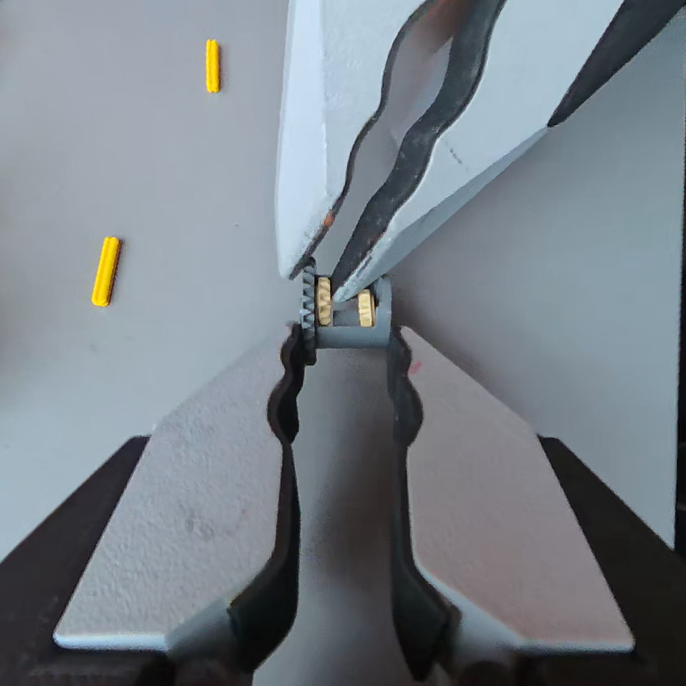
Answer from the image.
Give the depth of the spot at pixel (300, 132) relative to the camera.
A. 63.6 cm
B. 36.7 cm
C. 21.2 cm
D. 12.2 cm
D
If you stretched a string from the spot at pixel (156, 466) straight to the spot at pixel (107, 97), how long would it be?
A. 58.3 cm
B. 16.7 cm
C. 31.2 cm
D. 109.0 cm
B
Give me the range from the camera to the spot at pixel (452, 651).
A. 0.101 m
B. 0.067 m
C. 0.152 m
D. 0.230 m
B
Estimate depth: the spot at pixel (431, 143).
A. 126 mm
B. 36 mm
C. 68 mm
A
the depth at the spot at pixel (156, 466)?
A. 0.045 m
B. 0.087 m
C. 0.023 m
B
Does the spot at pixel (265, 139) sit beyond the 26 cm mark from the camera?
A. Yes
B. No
B
